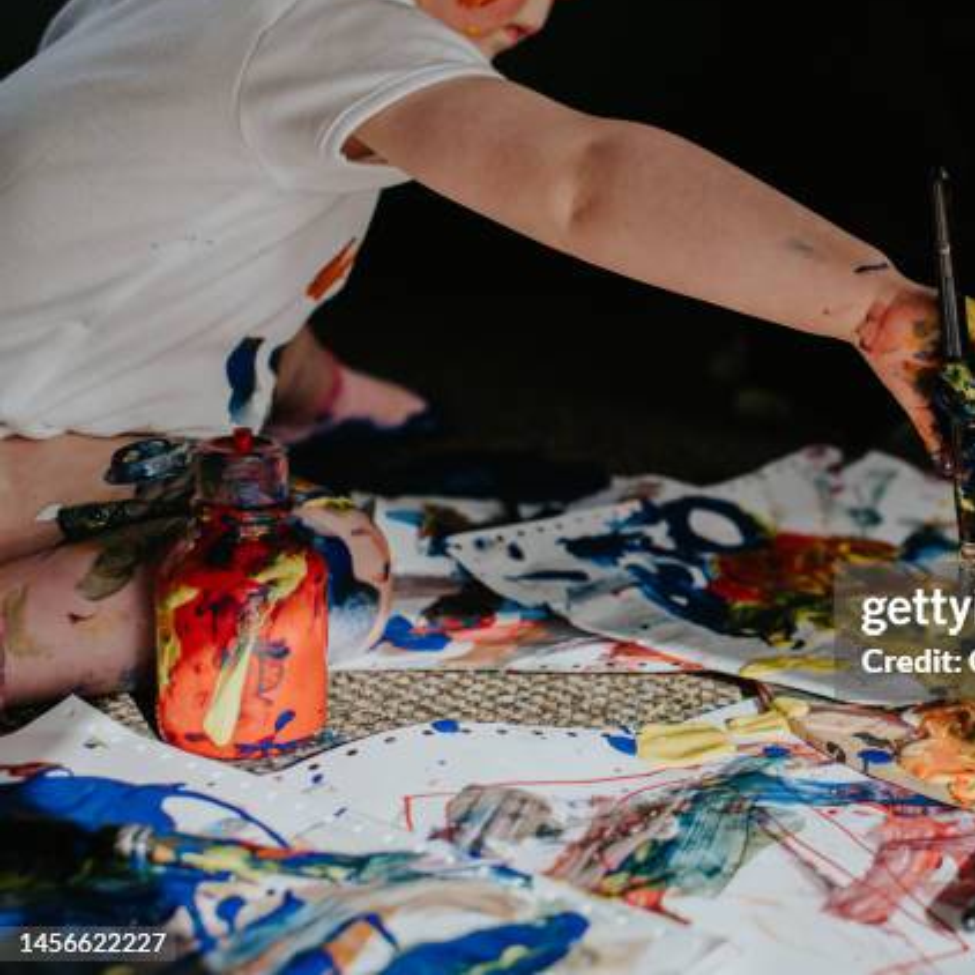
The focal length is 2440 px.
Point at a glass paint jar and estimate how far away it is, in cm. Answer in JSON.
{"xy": [241, 611], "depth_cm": 105.6}
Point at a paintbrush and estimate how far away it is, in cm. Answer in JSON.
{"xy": [957, 430], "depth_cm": 105.4}
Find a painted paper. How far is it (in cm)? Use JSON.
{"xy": [735, 560], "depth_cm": 133.0}
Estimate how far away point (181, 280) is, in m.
1.17
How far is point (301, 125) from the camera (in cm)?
108.0
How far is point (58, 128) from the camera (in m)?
1.14
